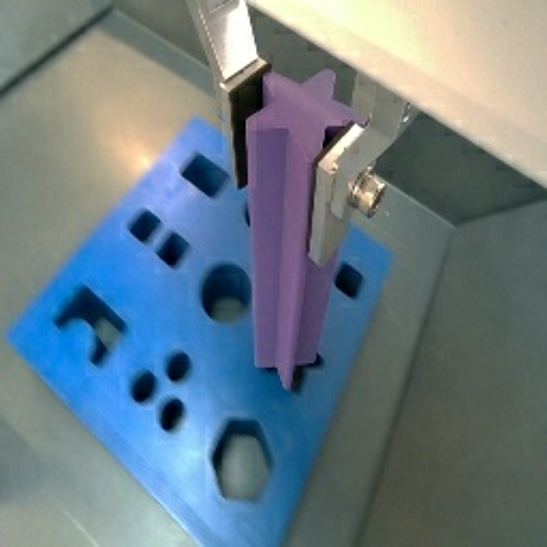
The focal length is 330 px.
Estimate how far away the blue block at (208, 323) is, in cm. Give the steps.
Physical size ≈ 21.9 cm
Edge pixels: (98, 229), (325, 424)
Size in pixels = √((325 - 98)² + (424 - 229)²) = 299 px
Distance from the camera = focal length · physical size / size in pixels = 330 · 21.9 / 299 = 24.2 cm
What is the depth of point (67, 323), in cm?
26.4
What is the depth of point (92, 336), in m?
0.247
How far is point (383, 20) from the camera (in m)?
0.079
